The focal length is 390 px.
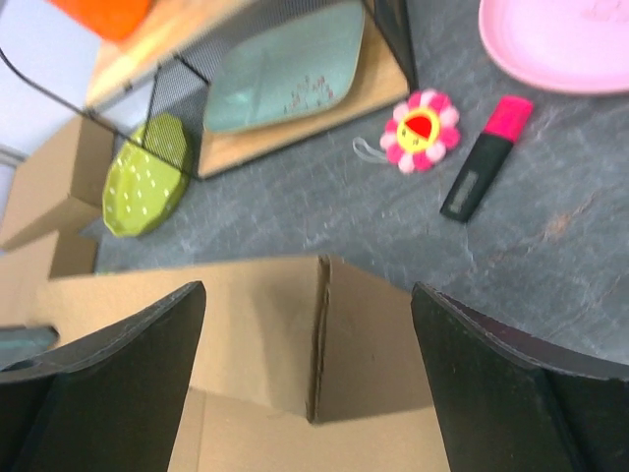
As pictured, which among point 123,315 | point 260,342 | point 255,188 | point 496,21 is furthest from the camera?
point 255,188

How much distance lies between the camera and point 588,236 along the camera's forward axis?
0.25 m

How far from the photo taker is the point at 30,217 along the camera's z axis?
2.155 feet

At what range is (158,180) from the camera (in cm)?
55.8

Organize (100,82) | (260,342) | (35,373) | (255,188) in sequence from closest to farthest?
(35,373), (260,342), (100,82), (255,188)

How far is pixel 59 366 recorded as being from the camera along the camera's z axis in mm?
74

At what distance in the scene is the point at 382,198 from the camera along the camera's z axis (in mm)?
351

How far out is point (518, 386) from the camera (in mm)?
74

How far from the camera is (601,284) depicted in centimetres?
24.2

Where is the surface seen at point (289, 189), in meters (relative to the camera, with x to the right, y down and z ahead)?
(-0.025, -0.052, 0.420)

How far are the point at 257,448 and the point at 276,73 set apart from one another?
39.8cm

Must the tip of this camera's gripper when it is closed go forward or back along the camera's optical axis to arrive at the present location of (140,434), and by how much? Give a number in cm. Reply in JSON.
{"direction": "back", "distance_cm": 5.4}

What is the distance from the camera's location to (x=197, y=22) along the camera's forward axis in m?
0.30

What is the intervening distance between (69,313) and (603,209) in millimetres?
365

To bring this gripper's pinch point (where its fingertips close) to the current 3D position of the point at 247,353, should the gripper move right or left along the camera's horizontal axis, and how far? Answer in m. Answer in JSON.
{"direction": "left", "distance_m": 0.026}

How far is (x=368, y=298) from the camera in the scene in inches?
6.84

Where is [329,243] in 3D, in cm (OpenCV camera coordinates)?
(1.6, 0.6, 36.9)

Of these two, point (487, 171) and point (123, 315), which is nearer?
point (123, 315)

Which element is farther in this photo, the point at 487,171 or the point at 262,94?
the point at 262,94

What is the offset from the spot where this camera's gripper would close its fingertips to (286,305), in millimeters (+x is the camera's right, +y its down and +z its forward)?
(-9, 7, 7)

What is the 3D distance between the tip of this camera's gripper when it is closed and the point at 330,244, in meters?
0.22

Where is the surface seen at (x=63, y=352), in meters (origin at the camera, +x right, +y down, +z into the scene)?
(-0.055, 0.025, 0.083)

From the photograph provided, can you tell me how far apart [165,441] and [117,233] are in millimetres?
510

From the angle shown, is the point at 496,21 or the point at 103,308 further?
the point at 496,21

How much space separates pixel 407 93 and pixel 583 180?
165mm

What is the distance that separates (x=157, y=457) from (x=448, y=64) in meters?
0.38

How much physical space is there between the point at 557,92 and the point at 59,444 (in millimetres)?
357
